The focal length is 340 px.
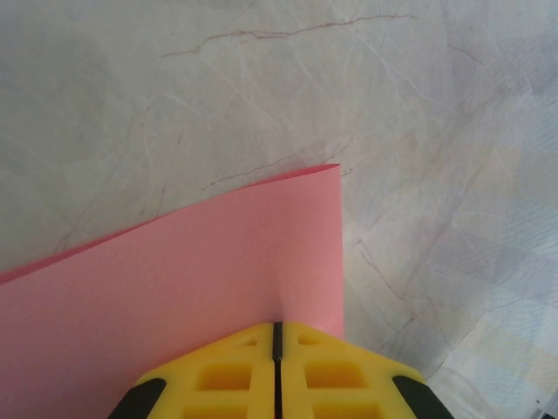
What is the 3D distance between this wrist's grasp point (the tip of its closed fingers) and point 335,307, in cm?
2.1

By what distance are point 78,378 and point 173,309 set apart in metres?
0.021

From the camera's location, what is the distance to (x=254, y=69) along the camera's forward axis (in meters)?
0.069

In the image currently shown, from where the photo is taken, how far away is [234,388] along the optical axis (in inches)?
2.83

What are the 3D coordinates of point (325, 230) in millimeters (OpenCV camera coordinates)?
(14, 5, 93)

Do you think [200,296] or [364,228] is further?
[364,228]

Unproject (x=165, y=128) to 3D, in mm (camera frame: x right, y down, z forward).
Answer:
(-20, -15, 62)

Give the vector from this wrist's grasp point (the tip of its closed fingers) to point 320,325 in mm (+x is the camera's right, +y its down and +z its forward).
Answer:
(13, -1, 8)

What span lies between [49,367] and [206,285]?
31mm

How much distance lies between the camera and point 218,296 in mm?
77

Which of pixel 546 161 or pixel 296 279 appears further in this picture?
pixel 546 161

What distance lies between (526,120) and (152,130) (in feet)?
0.558

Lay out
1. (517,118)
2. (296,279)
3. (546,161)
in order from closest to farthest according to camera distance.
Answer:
(296,279)
(517,118)
(546,161)

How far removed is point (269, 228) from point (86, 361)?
0.045 meters

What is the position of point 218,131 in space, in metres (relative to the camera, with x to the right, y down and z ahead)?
(-0.011, -0.016, 0.068)

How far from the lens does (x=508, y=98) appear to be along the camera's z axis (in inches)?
5.51

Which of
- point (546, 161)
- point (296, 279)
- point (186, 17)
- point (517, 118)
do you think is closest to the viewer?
point (186, 17)

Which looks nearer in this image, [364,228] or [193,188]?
[193,188]

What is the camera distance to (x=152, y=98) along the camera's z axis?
0.059 m

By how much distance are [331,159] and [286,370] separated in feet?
0.169

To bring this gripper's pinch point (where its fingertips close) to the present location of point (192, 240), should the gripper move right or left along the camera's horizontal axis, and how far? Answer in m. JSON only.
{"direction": "left", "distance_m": 0.018}

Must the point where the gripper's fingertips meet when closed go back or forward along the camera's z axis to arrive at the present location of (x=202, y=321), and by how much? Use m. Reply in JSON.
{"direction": "back", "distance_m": 0.017}

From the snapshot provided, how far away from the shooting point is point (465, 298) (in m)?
0.168

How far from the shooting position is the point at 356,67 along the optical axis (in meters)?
0.086

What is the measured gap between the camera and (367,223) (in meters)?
0.105

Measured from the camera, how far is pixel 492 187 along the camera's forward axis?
15.3 centimetres

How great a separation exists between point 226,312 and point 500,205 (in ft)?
0.490
